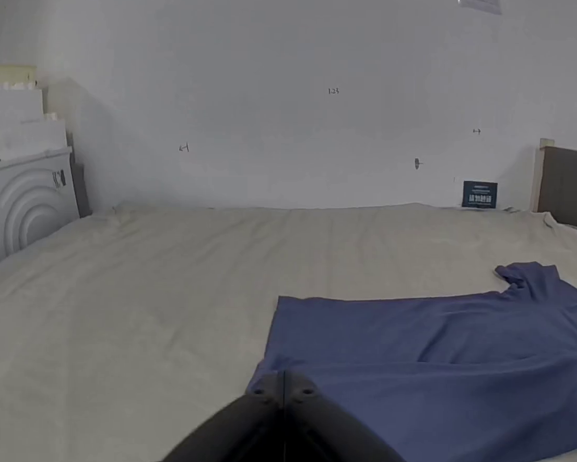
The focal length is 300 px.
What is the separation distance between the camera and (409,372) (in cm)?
31.7

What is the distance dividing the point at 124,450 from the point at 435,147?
1285mm

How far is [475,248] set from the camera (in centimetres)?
67.3

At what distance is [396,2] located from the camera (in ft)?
2.99

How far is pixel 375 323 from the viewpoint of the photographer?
0.42 meters

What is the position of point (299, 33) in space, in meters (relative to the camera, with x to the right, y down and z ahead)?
(0.047, -0.781, 1.006)

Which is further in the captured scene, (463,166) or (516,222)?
(463,166)

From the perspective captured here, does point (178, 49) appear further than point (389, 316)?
Yes

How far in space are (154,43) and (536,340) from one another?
1.58 m

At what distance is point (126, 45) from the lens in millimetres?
1073

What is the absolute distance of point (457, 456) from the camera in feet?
0.67

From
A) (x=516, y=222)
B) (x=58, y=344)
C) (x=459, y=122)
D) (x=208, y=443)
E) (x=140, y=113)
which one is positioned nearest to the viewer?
(x=208, y=443)

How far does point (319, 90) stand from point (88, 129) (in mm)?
1138

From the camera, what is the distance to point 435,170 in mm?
1110

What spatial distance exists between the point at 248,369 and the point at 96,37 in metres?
1.63

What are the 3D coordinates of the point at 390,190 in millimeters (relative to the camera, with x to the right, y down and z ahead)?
(417, -167, 1158)

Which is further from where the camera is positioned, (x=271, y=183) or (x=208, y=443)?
(x=271, y=183)

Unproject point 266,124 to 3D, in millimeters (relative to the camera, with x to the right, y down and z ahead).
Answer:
(-88, -428, 1137)

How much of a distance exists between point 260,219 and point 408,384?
0.76m

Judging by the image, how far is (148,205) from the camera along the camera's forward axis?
4.120ft

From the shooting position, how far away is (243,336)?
15.87 inches

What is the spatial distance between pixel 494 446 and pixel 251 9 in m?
1.42

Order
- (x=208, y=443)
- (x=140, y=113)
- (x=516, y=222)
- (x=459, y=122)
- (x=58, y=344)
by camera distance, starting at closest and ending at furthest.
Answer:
1. (x=208, y=443)
2. (x=58, y=344)
3. (x=516, y=222)
4. (x=459, y=122)
5. (x=140, y=113)
